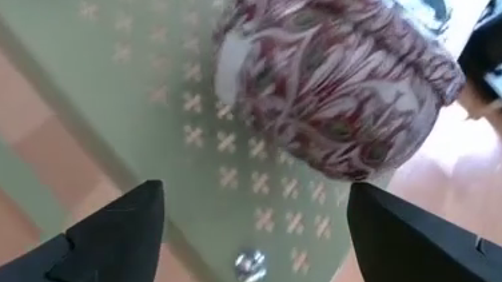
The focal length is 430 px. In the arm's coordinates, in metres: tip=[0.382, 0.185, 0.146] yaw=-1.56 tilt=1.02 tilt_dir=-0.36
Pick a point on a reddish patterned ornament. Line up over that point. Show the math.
Reddish patterned ornament: at (338, 80)
Going straight down, the gripper lands at: (230, 214)
Offset right in the picture ≈ 0.005 m
Offset up in the picture ≈ 0.021 m
Picture right, in the arm's axes = (cos(yaw), sin(yaw)) = (cos(-1.56), sin(-1.56)) = (0.011, -1.000)
Picture up, in the arm's axes = (-sin(yaw), cos(yaw)) = (1.000, 0.011)
Move = offset right × picture right + offset up × picture up = 0.005 × (0.011, -1.000) + 0.021 × (1.000, 0.011) = (0.021, -0.005) m
Goal = tip + move = (0.382, 0.185) + (0.021, -0.005) = (0.403, 0.180) m
Length of the move = √(0.021² + (-0.005)²) = 0.022 m
Lined up already (within 0.02 m)? 0.022 ≥ 0.02, so no
